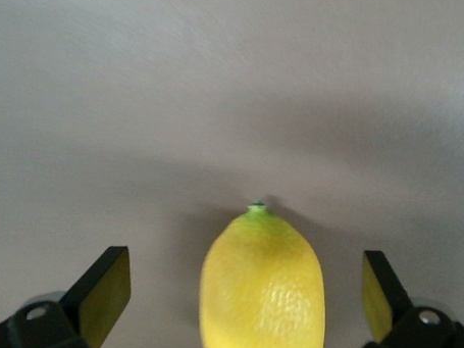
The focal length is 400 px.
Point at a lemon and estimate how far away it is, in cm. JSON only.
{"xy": [261, 289], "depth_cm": 17.1}
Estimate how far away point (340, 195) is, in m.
0.223
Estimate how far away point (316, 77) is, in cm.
21.6
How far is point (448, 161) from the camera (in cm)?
22.0
